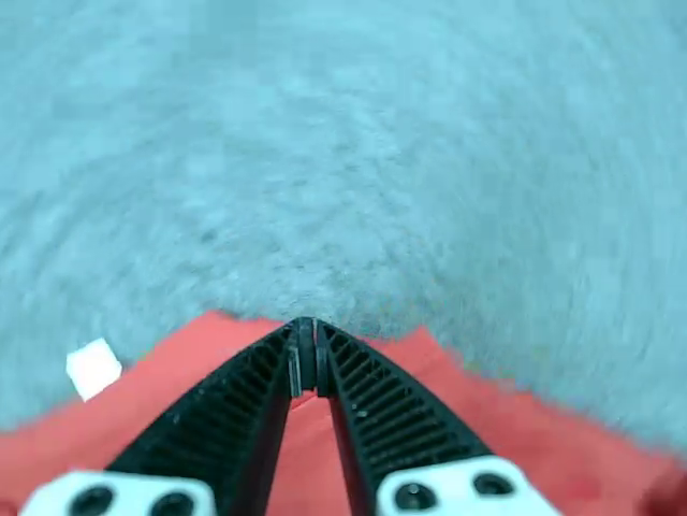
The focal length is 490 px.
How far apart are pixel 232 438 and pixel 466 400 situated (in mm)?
157

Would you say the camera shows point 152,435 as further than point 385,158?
No

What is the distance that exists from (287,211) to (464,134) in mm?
81

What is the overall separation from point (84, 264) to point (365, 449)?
14.1cm

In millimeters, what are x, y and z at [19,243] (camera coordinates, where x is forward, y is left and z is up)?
(177, 112, 3)

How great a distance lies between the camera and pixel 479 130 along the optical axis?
8.15 inches

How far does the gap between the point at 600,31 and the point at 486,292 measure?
12.0 centimetres

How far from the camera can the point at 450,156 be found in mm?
207

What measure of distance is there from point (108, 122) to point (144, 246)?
47 mm

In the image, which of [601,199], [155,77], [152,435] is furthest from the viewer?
[601,199]

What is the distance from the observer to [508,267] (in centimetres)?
22.0

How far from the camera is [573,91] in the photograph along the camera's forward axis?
20.9 centimetres

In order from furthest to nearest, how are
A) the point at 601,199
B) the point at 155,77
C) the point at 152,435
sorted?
1. the point at 601,199
2. the point at 155,77
3. the point at 152,435

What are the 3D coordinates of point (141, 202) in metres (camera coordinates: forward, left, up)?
(0.184, 0.071, 0.019)

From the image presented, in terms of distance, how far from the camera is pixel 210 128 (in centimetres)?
18.6

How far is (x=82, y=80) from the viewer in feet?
0.574

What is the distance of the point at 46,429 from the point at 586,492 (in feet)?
0.779

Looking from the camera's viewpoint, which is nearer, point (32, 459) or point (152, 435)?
point (152, 435)

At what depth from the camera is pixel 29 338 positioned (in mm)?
181

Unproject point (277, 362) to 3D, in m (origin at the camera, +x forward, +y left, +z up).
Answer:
(0.114, 0.012, -0.026)

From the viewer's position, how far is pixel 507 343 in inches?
8.81

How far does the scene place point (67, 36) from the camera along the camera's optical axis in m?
0.170
